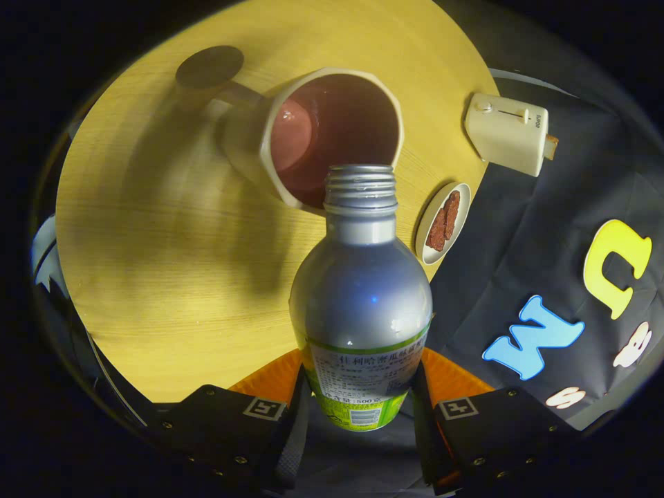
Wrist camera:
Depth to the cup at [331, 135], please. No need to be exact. about 16 cm
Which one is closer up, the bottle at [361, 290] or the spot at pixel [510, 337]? the bottle at [361, 290]
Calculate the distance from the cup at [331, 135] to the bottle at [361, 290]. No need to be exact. about 14 cm
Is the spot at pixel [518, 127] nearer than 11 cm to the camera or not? nope
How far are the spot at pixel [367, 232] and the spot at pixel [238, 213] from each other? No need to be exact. about 16 cm
